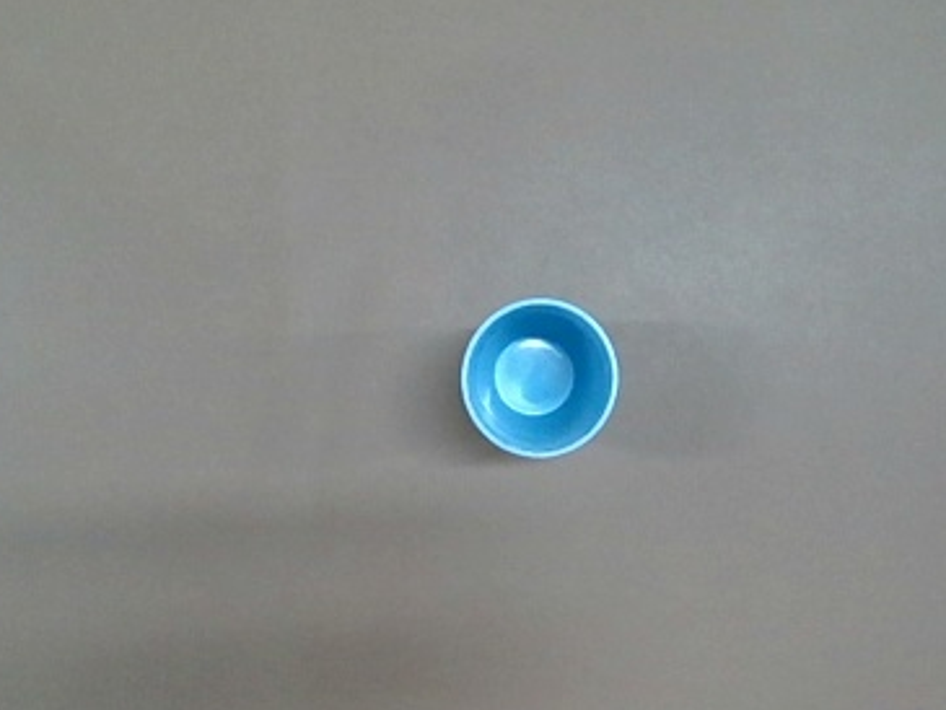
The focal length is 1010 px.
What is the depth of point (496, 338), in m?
0.574
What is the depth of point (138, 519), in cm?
61.6
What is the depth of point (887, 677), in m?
0.621
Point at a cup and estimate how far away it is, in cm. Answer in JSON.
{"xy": [542, 377], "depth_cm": 59.4}
